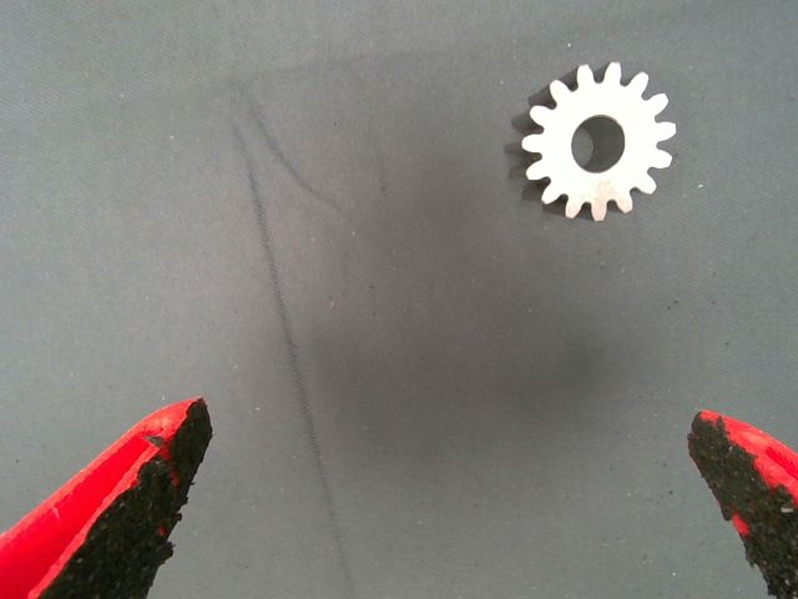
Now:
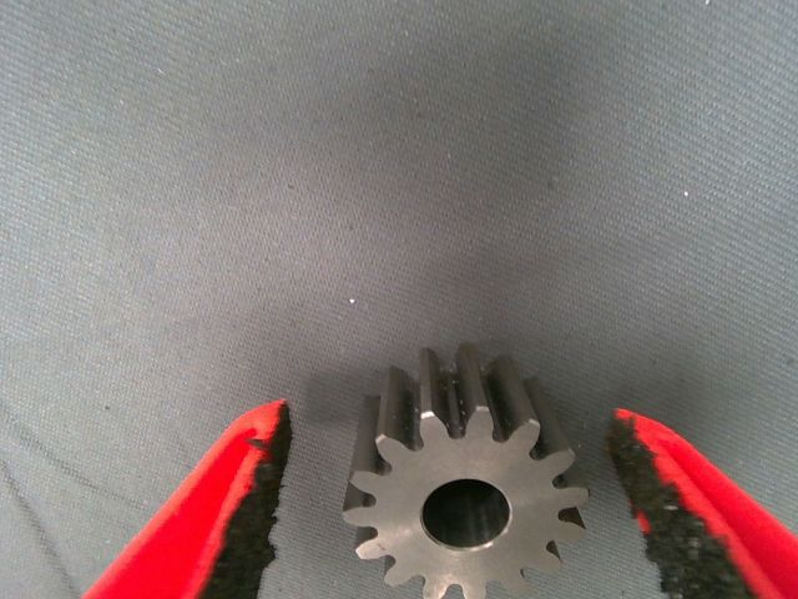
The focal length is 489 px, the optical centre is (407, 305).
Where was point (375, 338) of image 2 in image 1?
[523, 73]
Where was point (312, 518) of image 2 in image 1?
[462, 222]
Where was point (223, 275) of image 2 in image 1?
[432, 23]
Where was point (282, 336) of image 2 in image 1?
[463, 69]
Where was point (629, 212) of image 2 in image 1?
out of view
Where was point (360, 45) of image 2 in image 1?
out of view
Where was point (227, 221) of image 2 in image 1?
out of view
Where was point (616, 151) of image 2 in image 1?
out of view
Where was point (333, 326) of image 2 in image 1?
[497, 63]
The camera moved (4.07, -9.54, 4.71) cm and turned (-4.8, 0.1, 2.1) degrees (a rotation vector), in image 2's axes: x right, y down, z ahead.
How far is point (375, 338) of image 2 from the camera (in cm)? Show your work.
In image 1: (523, 73)
Lens distortion: small
With the camera's turn undone = (523, 73) rotated by (4.8, -0.1, -2.1) degrees = (518, 16)
Parallax in y = 16 - 338 = -322 px
Pixels from centre = 16 - 305 = -289 px
Depth = (focal length * move down - pixels from centre * move ahead) / parallax = (489 * (-9.54) - (-289) * 4.71) / (-322) = (-4665.06 - (-1361.19)) / (-322) = -3303.87 / (-322) = 10.3 cm
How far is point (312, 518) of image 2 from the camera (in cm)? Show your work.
In image 1: (462, 222)
Lens distortion: small
With the camera's turn undone = (462, 222) rotated by (4.8, -0.1, -2.1) degrees = (458, 177)
Parallax in y = 177 - 518 = -341 px
Pixels from centre = 177 - 305 = -128 px
Depth = (focal length * move down - pixels from centre * move ahead) / parallax = (489 * (-9.54) - (-128) * 4.71) / (-341) = (-4665.06 - (-602.88)) / (-341) = -4062.18 / (-341) = 11.9 cm
